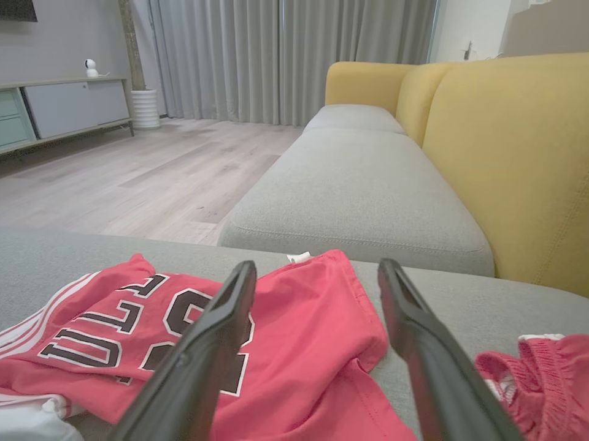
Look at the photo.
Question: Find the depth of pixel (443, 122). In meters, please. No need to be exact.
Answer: Roughly 1.1 m.

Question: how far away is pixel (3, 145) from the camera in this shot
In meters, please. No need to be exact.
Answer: Roughly 1.8 m.

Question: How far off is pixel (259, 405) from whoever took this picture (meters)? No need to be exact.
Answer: Roughly 0.2 m.

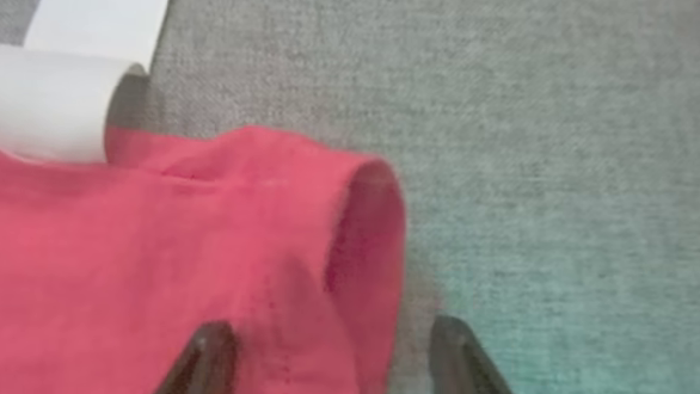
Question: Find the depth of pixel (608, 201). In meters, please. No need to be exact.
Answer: Roughly 0.1 m.

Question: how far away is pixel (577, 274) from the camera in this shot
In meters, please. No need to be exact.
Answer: Roughly 0.1 m.

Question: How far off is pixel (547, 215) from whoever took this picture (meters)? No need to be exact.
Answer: Roughly 0.1 m.

